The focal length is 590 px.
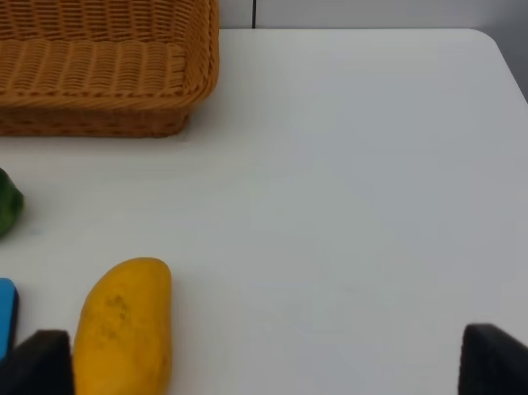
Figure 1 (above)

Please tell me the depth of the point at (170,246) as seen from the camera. 459 millimetres
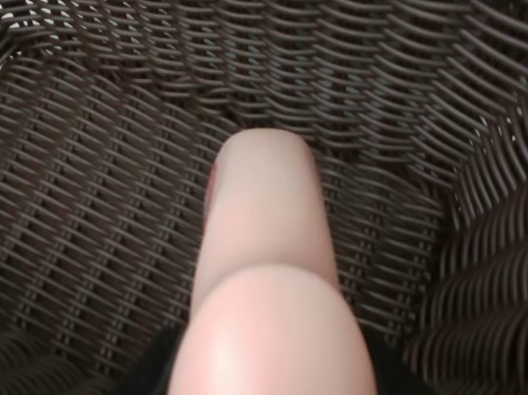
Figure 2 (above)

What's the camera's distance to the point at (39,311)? 246 millimetres
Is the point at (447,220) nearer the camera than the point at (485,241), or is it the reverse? The point at (485,241)
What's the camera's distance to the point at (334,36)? 217 millimetres
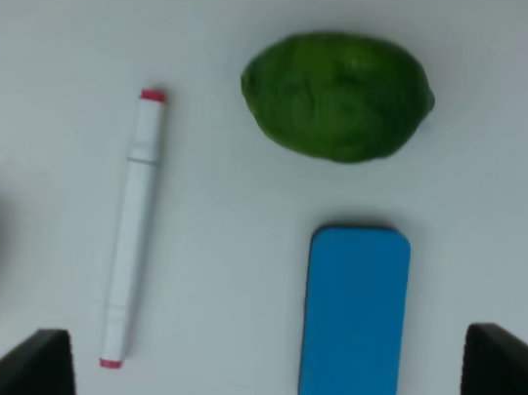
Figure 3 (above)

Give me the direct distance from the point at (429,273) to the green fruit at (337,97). 125 millimetres
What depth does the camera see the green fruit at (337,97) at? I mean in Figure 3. 251 millimetres
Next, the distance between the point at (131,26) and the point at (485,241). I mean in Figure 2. 165 millimetres
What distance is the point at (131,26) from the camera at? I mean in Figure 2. 250 millimetres
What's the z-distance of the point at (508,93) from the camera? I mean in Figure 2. 203 millimetres
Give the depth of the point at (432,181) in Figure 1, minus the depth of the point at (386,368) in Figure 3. 207 millimetres
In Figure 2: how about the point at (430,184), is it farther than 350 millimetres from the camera No
